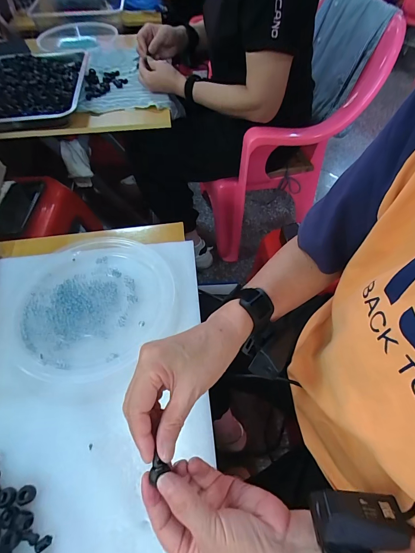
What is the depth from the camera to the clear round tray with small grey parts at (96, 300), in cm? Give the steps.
Opposite edges: (19, 306), (173, 306)
Real span across the view ≈ 24.3 cm
Apparent span = 173 − 19 = 154 px
Focal length ≈ 300 px
Depth = focal length × real span / apparent span = 300 × 24.3 / 154 = 47.3 cm
